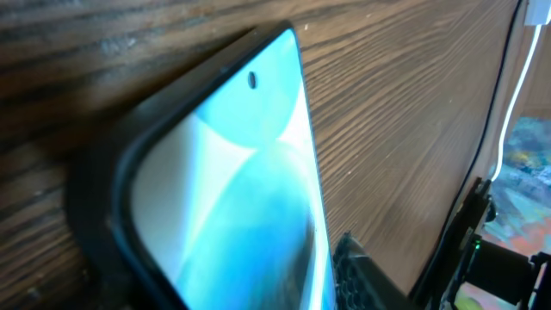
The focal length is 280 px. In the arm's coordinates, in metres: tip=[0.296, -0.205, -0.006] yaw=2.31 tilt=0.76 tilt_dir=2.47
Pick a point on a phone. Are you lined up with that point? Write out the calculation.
Phone: pixel (198, 177)
Where the gripper would land, going straight down: (273, 254)
Error right in the picture ~ -0.029 m
Error up in the picture ~ 0.040 m
Picture right, in the arm's axes = (cos(yaw), sin(yaw)) = (cos(2.31), sin(2.31)) = (-0.674, 0.739)
Picture up, in the arm's axes = (-sin(yaw), cos(yaw)) = (-0.739, -0.674)
Move = error right * picture right + error up * picture up = -0.029 * (-0.674, 0.739) + 0.040 * (-0.739, -0.674) = (-0.010, -0.048) m
New position = tip + move = (0.296, -0.205) + (-0.010, -0.048) = (0.286, -0.253) m
Length of the move = sqrt((-0.010)**2 + (-0.048)**2) = 0.049 m
Lined up (within 0.02 m)? 0.049 >= 0.02, so no
